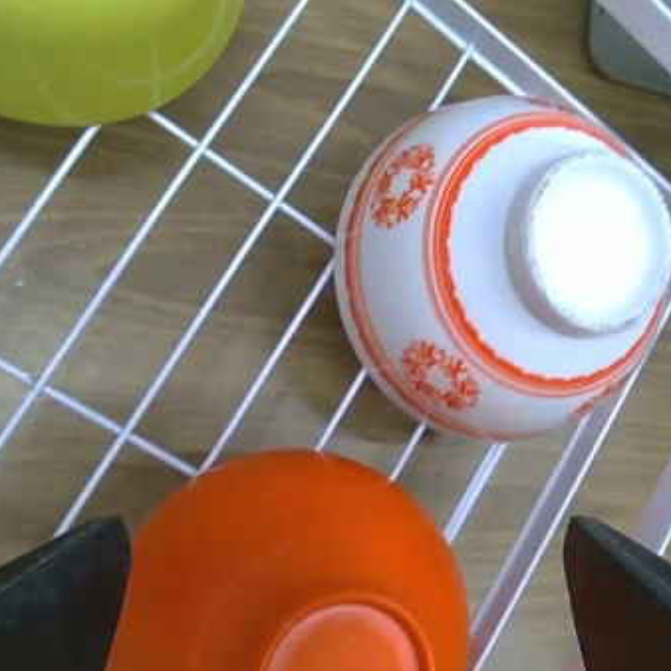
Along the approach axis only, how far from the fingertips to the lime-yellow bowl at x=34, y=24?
10.9 cm.
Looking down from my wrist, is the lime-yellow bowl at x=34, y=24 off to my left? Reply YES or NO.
YES
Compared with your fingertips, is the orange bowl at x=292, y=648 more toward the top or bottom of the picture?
Bottom.
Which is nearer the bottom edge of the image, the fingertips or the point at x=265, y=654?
The point at x=265, y=654.
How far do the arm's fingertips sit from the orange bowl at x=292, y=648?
About 5.1 cm.
